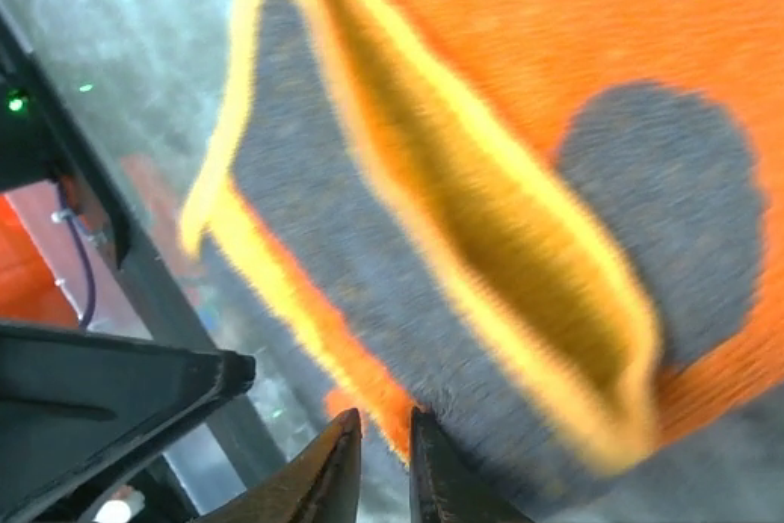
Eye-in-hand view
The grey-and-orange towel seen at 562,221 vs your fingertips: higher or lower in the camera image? higher
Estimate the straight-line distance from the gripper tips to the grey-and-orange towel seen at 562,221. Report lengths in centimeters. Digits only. 7.3
